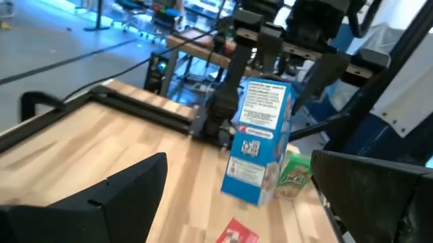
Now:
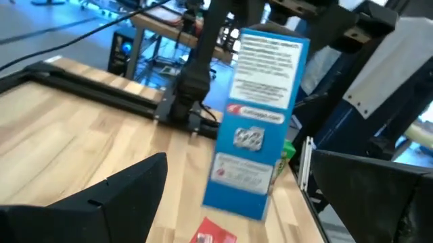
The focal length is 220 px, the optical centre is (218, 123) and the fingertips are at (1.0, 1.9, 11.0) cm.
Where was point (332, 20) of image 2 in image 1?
[329, 64]
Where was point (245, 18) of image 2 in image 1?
[262, 64]
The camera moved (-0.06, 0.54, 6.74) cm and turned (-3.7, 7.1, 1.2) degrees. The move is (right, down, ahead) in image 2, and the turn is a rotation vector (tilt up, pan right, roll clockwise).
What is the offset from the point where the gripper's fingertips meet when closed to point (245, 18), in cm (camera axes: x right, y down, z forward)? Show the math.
Match in image 1: (262, 64)
Lens distortion: small
Corrected for the turn = (262, 64) rotated by (3.7, -7.1, -1.2) degrees = (233, 49)
Shift in y = 49 − 18 = 31 px
Pixels from centre = 49 − 123 = -74 px
Depth = (focal length × move down − pixels from centre × move ahead) ÷ shift = (220 × 0.54 − (-74) × 6.74) ÷ 31 = (118.8 − (-498.76)) ÷ 31 = 617.56 ÷ 31 = 19.9 cm
Right of the camera = (x − centre x) × depth ÷ focal length = (245 − 218) × 19.9 ÷ 220 = 2.4 cm
Down from the camera = (y − centre y) × depth ÷ focal length = (18 − 123) × 19.9 ÷ 220 = -9.5 cm
From the fingertips = (right, down, depth) − fingertips = (2.4, -9.5, 19.9) − (1.0, 1.9, 11.0) = (1.4, -11.4, 8.9) cm
If I closed now, would that point be between the fingertips? no
